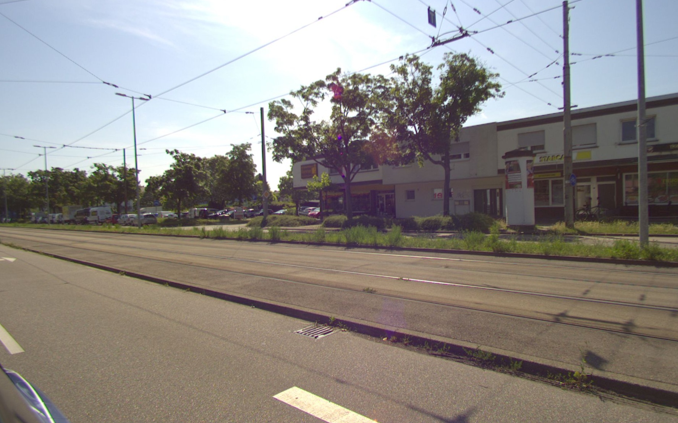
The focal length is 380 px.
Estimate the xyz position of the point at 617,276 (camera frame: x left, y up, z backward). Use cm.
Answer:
(-527, -120, -715)

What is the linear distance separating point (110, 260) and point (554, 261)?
43.6ft

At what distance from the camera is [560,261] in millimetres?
9018

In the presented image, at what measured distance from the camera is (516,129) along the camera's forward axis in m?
26.3

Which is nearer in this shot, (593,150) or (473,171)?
(593,150)

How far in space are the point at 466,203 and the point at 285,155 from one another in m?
14.9

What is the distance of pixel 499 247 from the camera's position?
10.4m

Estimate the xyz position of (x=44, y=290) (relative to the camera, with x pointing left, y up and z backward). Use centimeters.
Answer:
(622, -163, -810)

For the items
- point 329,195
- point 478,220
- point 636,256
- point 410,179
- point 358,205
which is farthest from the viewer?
point 358,205

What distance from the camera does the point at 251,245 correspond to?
16.6 meters

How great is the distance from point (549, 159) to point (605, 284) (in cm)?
2116

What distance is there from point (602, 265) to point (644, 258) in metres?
0.93

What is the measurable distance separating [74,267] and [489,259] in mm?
12352

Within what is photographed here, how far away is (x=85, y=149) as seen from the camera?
23515mm

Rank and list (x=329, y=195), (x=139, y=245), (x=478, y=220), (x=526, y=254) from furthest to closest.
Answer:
(x=329, y=195), (x=478, y=220), (x=139, y=245), (x=526, y=254)

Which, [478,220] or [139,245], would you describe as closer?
[139,245]

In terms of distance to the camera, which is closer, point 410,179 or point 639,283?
point 639,283

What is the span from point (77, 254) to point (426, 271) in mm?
14210

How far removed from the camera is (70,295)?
24.8 feet

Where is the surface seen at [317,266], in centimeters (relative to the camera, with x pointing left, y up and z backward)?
(56, -138, -995)

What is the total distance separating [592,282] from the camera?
675cm

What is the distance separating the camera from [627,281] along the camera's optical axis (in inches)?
268

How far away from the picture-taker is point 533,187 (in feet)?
64.9
